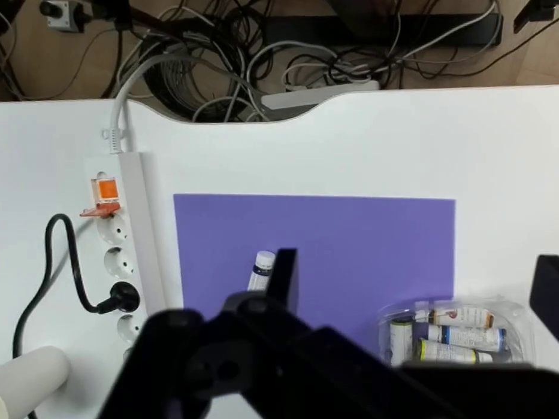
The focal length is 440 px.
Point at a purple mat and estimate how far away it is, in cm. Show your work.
Pixel: (334, 239)
Edges: (181, 271), (453, 277)
Size in pixels = √((453 − 181)² + (277 − 271)²) = 272 px
Actual size ≈ 32.6 cm
Distance = focal length × actual size / size in pixels = 440 × 32.6 / 272 = 52.7 cm
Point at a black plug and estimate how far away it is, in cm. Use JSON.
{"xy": [125, 295], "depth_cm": 52.4}
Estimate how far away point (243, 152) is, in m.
0.501
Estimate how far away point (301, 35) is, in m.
1.177
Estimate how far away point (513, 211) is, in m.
0.454
